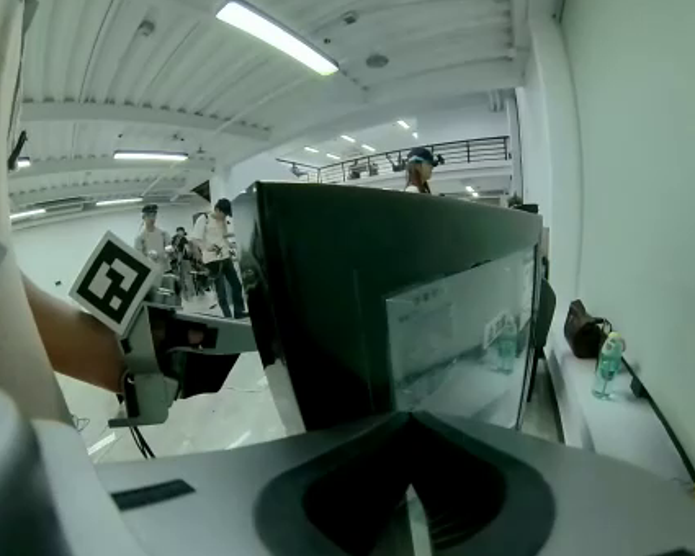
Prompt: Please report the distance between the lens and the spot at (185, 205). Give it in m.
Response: 5.678 metres

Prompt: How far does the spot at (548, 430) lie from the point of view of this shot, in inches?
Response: 33.7 inches

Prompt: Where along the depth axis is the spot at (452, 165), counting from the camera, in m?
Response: 6.683 metres

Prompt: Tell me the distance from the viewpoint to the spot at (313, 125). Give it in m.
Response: 3.440 metres

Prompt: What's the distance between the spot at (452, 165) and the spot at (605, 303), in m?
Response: 7.150 metres

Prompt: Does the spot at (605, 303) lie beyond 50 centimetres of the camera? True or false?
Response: True

